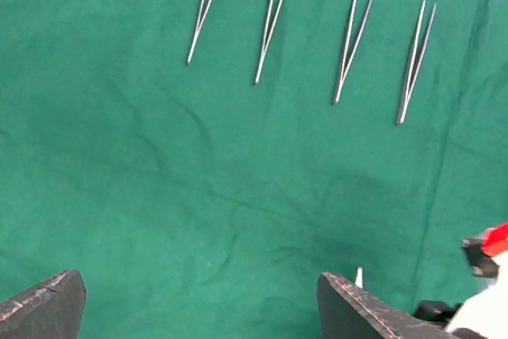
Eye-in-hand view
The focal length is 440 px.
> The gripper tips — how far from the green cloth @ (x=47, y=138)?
About 287 millimeters.
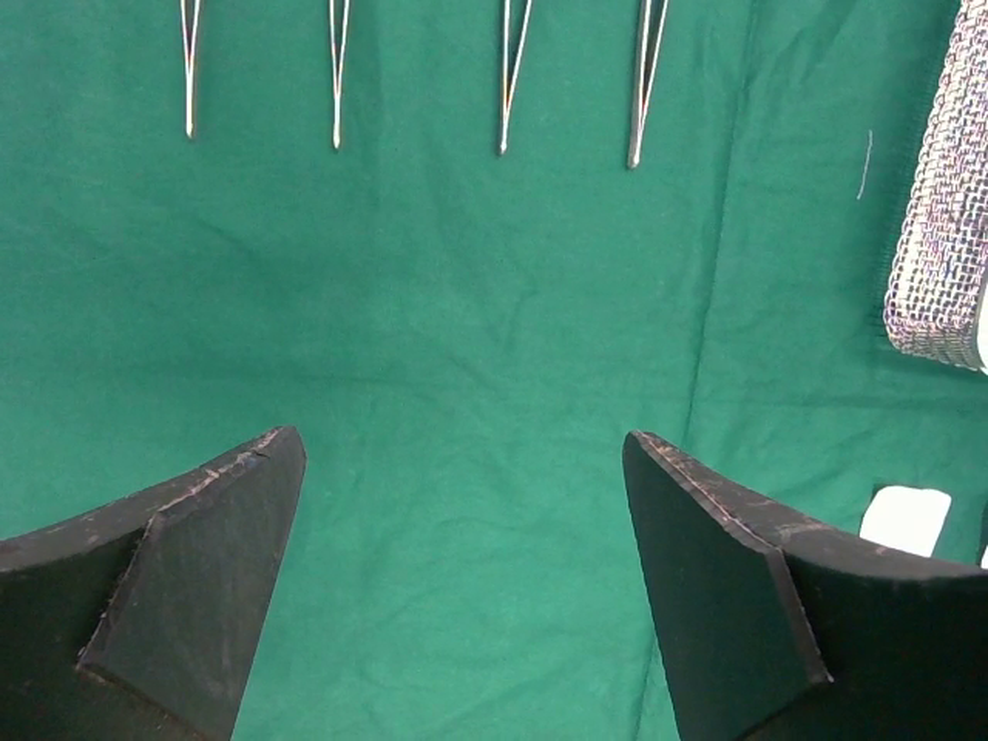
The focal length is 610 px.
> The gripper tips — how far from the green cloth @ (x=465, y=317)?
About 169 millimeters.
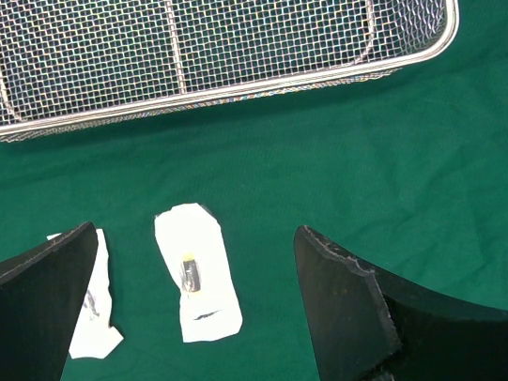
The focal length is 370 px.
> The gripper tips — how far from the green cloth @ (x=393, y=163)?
About 219 millimeters.
